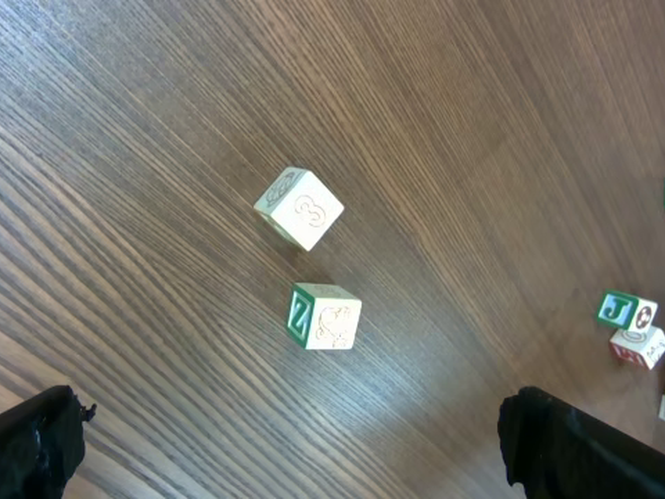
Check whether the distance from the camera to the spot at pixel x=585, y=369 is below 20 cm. No
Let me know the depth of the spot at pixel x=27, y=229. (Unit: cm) 19.4 cm
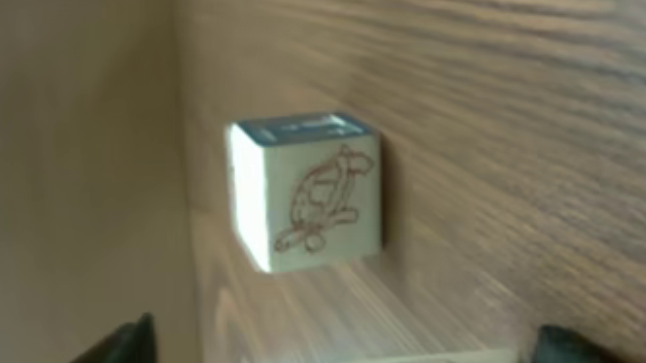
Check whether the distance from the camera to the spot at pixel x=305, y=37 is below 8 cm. No
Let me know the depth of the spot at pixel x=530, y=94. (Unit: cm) 9.3 cm
